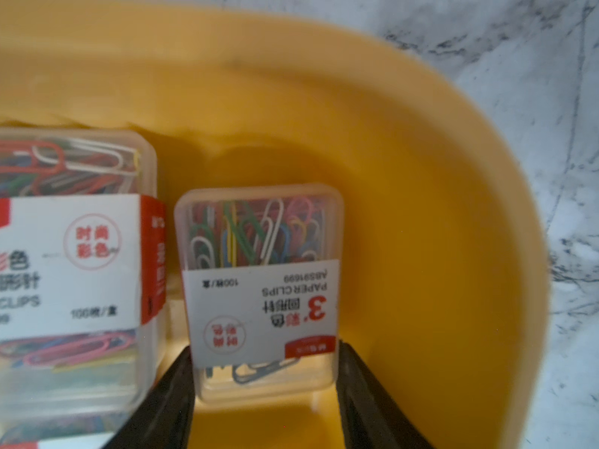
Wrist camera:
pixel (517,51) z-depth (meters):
0.113
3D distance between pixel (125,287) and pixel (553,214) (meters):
0.181
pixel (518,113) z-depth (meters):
0.119
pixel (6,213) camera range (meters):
0.054
